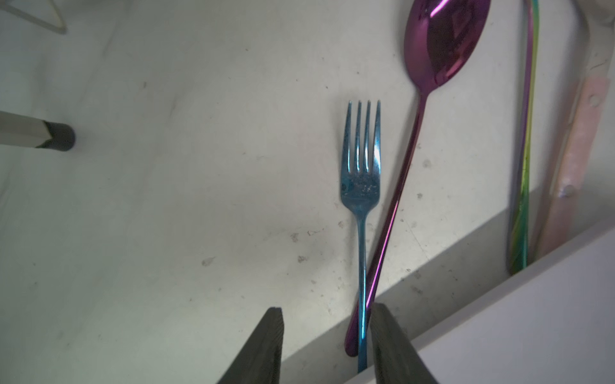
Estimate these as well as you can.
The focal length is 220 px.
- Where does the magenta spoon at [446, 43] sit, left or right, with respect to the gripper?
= right
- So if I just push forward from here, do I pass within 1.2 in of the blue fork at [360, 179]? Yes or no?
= no
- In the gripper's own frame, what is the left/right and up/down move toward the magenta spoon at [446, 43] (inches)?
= 2.9 right; 4.0 up
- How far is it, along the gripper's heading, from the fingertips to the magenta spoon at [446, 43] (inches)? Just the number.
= 2.9
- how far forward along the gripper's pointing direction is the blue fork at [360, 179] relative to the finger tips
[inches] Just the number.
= 2.1
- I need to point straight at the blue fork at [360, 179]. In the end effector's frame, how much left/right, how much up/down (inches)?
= 1.1 right; 1.5 up
